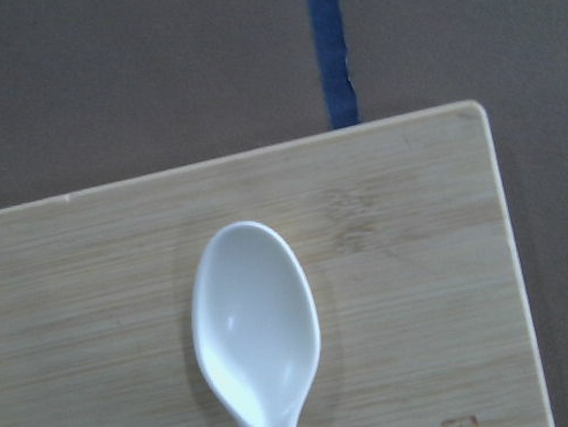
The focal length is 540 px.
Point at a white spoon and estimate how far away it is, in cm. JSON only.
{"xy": [255, 317], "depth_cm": 14.6}
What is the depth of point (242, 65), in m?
0.164
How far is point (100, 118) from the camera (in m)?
0.166
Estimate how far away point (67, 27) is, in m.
0.167
